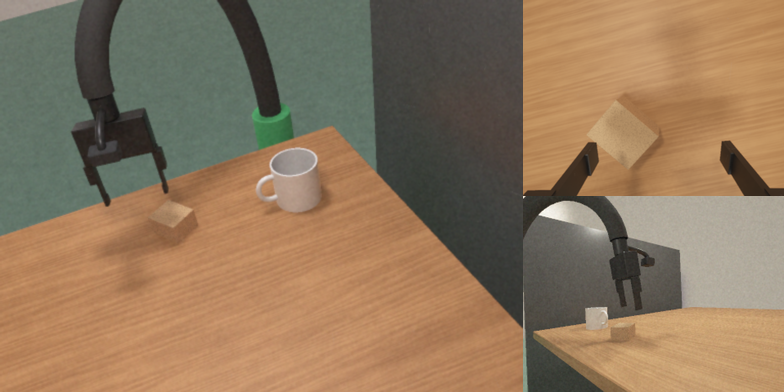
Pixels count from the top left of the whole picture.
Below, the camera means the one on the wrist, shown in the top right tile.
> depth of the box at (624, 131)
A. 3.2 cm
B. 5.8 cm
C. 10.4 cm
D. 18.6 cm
D
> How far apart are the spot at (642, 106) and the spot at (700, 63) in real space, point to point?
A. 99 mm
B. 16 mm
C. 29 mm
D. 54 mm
A
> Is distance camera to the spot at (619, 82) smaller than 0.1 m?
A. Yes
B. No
B
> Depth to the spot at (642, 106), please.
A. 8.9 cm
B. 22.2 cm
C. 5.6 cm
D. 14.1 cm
B
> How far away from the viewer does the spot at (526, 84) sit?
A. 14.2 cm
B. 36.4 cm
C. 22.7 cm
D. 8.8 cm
C
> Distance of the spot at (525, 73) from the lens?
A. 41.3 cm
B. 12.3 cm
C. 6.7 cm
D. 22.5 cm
D
